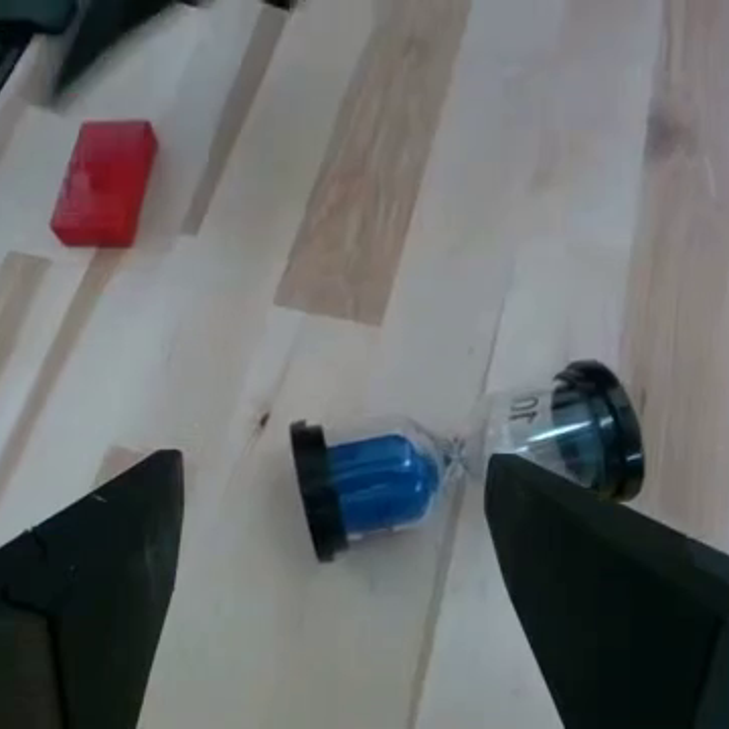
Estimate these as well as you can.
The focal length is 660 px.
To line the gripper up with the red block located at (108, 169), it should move 3.4in to the left and 1.4in up.
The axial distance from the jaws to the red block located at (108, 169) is 8.3in.
